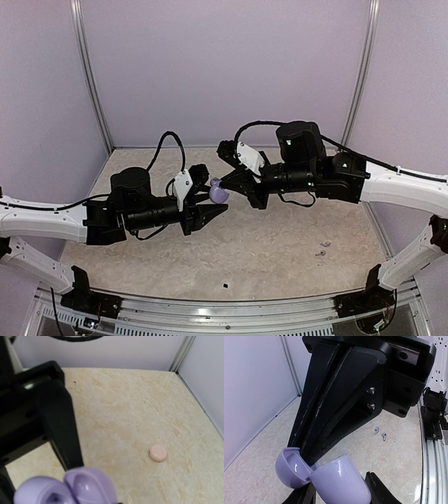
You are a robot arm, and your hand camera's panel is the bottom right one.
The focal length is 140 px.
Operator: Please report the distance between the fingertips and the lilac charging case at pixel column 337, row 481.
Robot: That's about 2.9 cm.
